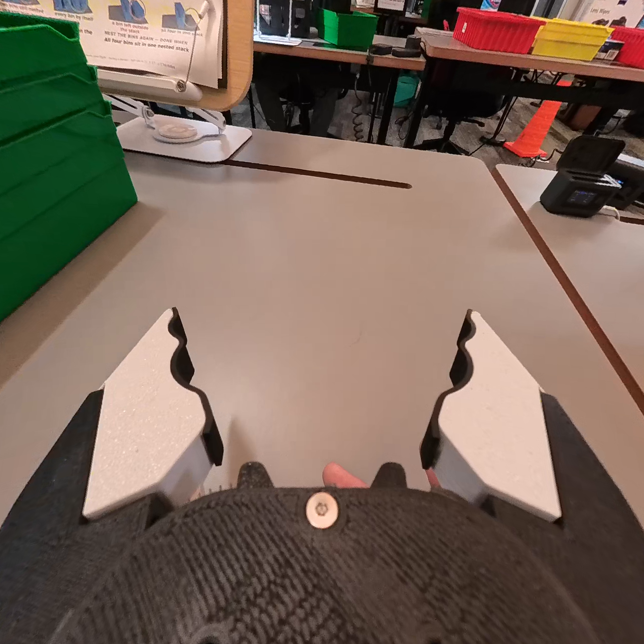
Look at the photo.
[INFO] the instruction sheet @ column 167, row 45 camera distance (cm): 31.9
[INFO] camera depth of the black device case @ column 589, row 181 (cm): 39.8
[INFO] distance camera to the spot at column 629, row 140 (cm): 322.2
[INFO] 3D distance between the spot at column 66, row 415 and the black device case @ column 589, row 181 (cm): 66.3
